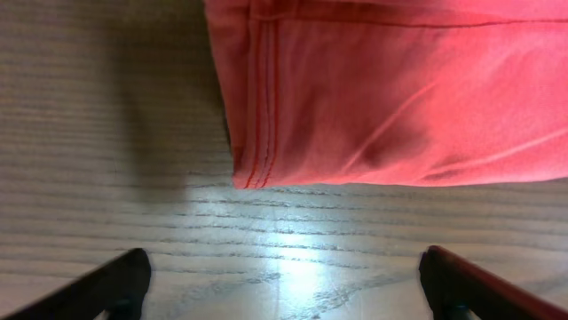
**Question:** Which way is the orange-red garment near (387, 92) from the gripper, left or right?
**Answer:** right

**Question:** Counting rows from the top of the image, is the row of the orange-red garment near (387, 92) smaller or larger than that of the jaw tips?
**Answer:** smaller

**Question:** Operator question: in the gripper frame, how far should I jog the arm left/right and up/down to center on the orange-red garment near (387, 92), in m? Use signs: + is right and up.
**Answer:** (0.04, 0.04)

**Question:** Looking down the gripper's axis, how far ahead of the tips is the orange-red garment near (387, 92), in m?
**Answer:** 0.05

